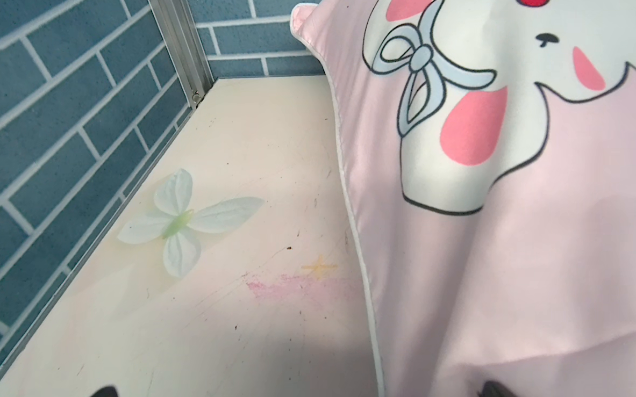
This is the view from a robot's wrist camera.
Would you say the pink fabric seen at (631, 255) or the pale butterfly seen at (179, 223) is farther from the camera? Answer: The pale butterfly.
Which is more close to camera, the point at (591, 43) or the point at (98, 154)? Answer: The point at (591, 43).
how about the point at (609, 251), is it farther than 50 millimeters from the camera Answer: Yes.
